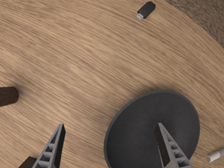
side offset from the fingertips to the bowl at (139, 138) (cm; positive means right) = +4.2
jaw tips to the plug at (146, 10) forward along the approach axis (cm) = 12.2
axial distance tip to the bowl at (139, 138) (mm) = 29
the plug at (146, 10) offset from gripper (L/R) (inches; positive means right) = +2.1
